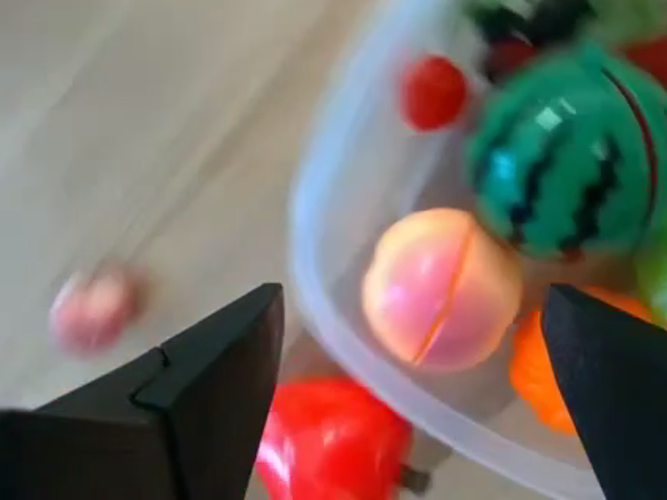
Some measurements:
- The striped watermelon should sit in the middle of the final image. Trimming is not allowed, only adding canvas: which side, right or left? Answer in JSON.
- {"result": "right"}
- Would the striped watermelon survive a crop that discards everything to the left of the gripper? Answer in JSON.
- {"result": "yes"}
